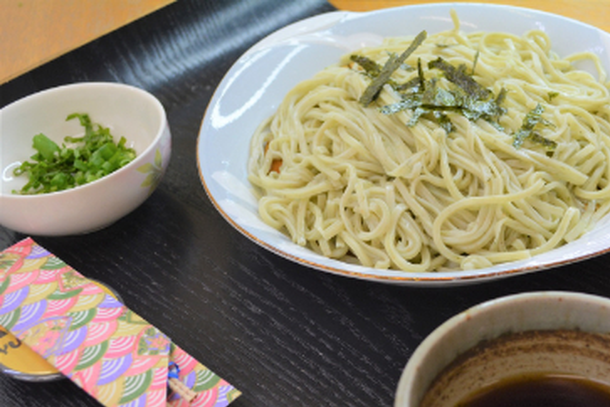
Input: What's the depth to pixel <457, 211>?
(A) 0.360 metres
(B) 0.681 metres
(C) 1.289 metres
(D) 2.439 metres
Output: A
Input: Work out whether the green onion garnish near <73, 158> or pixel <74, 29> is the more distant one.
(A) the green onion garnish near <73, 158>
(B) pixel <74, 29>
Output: B
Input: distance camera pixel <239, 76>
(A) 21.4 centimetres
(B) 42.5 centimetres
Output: B
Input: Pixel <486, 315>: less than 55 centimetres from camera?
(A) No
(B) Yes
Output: B
